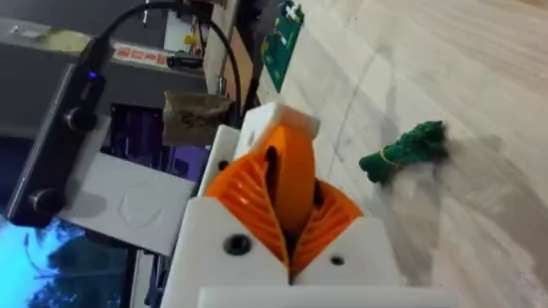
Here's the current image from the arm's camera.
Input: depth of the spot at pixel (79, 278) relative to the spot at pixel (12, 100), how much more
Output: About 0.87 m.
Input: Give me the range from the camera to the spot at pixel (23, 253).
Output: About 3.46 m.
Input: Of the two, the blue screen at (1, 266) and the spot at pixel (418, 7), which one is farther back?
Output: The blue screen at (1, 266).
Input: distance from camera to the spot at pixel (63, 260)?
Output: About 3.54 m.
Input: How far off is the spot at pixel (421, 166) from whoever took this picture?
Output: About 0.32 m.
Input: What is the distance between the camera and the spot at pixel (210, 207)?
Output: About 0.16 m.
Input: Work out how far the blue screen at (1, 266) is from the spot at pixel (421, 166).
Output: About 4.13 m.
